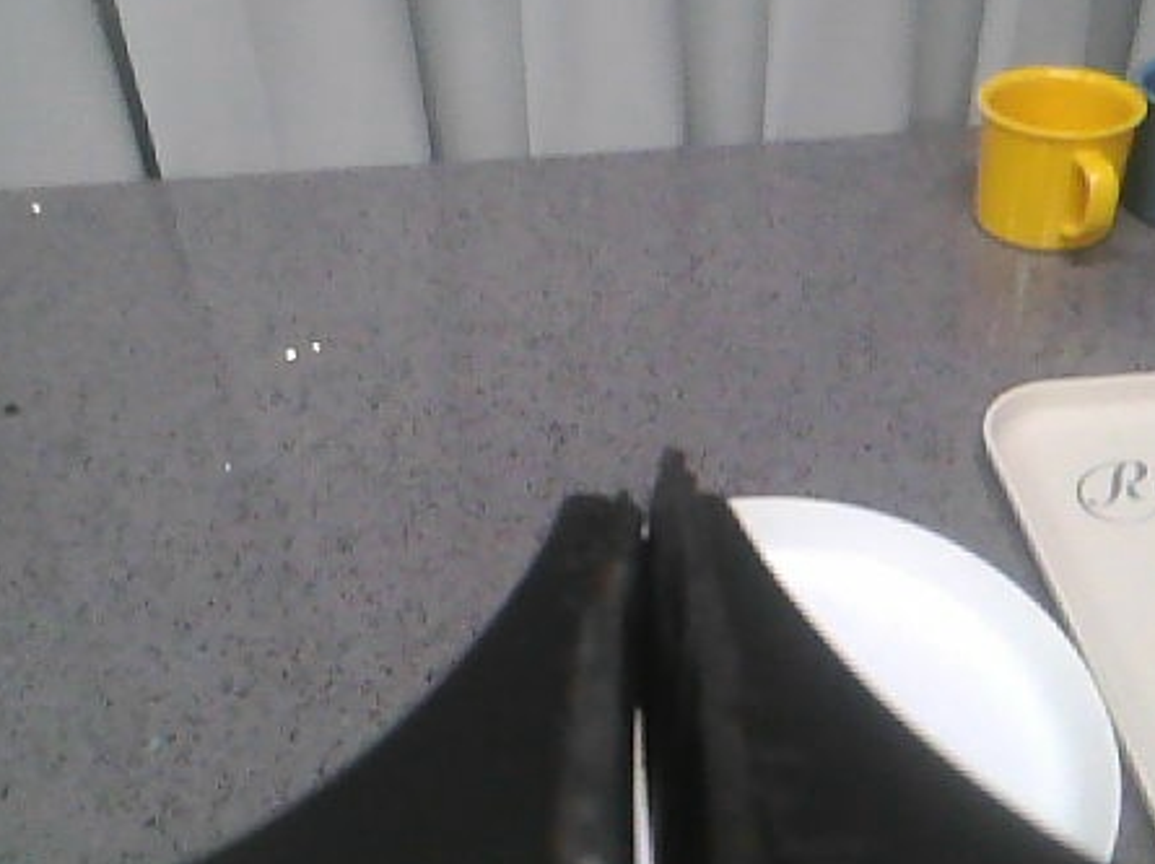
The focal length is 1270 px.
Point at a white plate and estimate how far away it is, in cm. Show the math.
Pixel: (961, 668)
Edges: (806, 499), (1118, 811)
Apparent size = √((1118 − 806)² + (811 − 499)²) = 441 px
True size ≈ 14.1 cm
Depth = focal length × true size ÷ apparent size = 1270 × 14.1 ÷ 441 = 40.6 cm
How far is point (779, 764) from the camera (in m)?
0.073
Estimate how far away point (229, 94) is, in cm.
68.9
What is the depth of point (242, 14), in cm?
66.3
